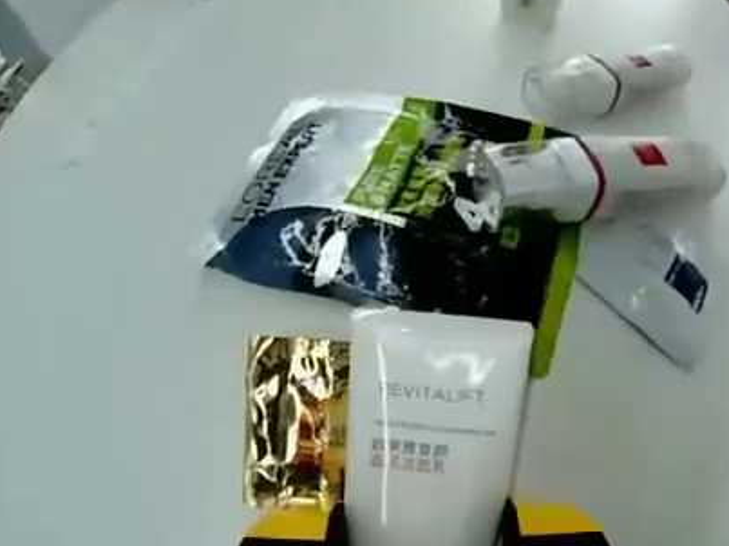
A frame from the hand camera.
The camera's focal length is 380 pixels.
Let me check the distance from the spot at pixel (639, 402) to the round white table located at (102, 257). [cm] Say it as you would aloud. Twenty-eight centimetres.
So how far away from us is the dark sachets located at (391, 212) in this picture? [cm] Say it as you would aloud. Fifteen centimetres.
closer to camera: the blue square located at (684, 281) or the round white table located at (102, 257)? The blue square.
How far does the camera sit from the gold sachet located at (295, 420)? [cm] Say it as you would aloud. Thirteen centimetres.
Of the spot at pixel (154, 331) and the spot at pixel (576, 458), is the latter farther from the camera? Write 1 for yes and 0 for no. 0
